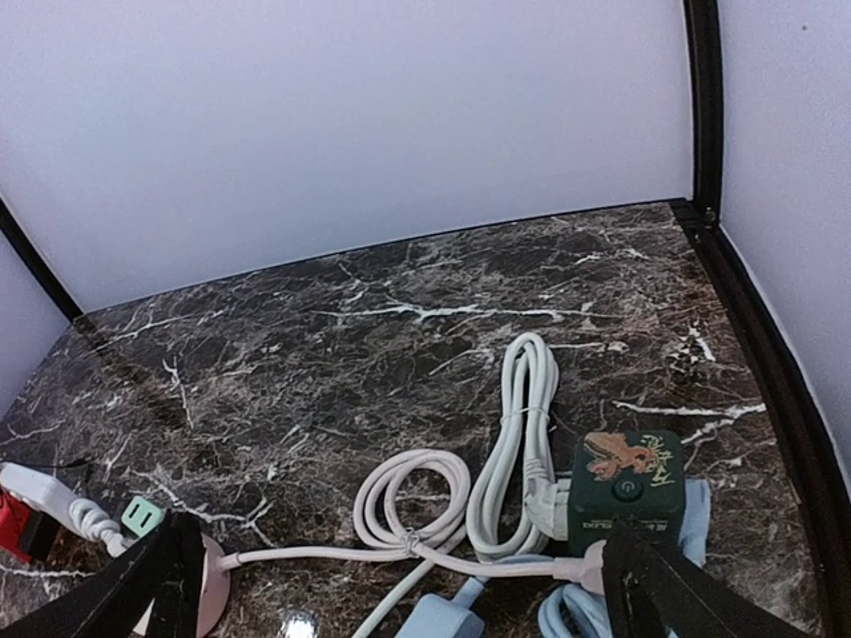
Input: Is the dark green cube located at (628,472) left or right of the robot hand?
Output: right
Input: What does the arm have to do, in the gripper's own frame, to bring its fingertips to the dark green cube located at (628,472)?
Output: right: 10.1 centimeters / down: 6.0 centimeters / forward: 8.0 centimeters
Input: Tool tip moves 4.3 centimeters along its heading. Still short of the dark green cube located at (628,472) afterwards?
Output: yes
